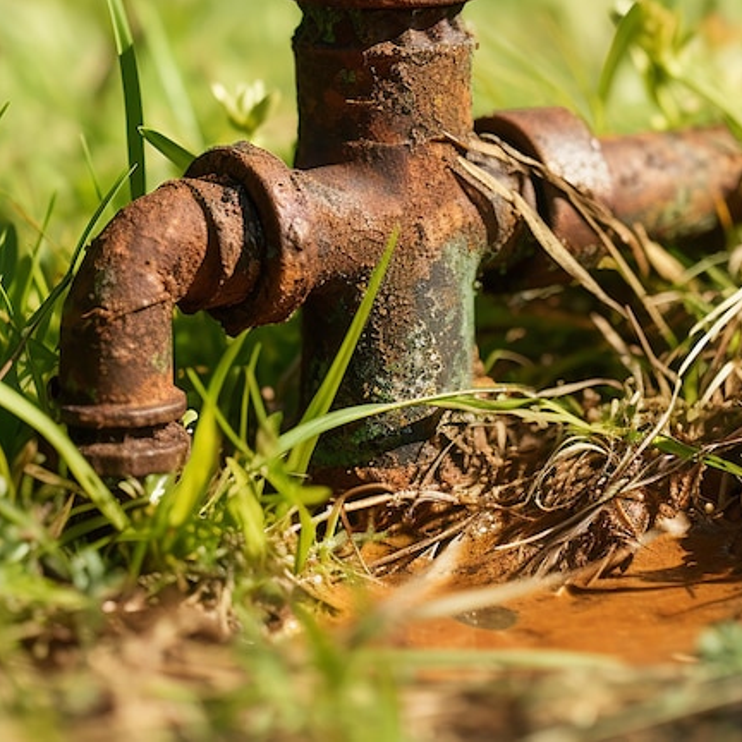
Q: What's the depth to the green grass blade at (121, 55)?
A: 68.7 centimetres.
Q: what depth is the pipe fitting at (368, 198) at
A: It's 65.4 centimetres away.
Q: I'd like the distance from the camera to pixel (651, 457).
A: Its depth is about 67.1 centimetres.
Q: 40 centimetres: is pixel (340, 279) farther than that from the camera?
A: Yes.
